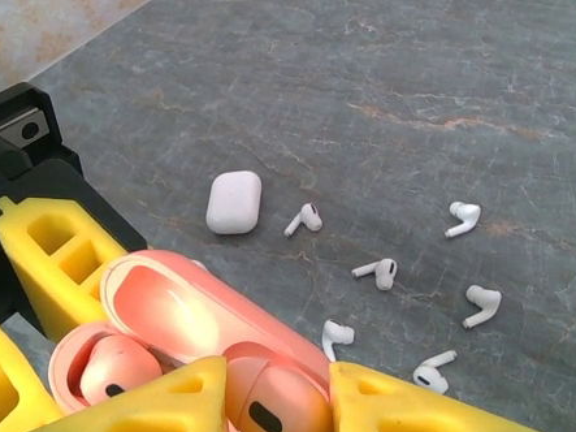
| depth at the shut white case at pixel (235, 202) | 0.427m |
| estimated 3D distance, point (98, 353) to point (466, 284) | 0.311m |
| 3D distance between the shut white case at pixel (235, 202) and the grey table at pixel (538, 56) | 0.318m |
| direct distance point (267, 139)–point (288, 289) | 0.160m |
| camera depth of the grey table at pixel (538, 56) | 0.475m |
